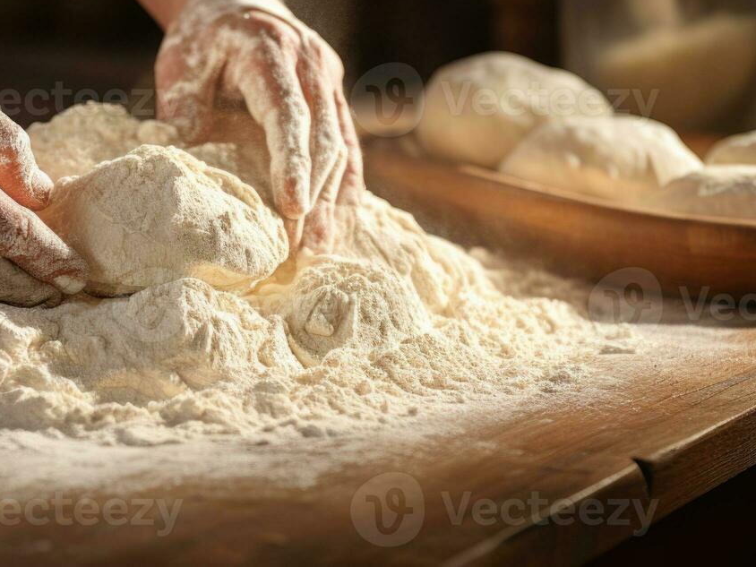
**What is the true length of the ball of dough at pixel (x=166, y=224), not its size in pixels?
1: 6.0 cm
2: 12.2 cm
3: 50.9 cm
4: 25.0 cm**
2: 12.2 cm

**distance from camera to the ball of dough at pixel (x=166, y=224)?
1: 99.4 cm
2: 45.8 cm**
1: 99.4 cm

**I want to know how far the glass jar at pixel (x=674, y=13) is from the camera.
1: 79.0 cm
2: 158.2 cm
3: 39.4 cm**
2: 158.2 cm

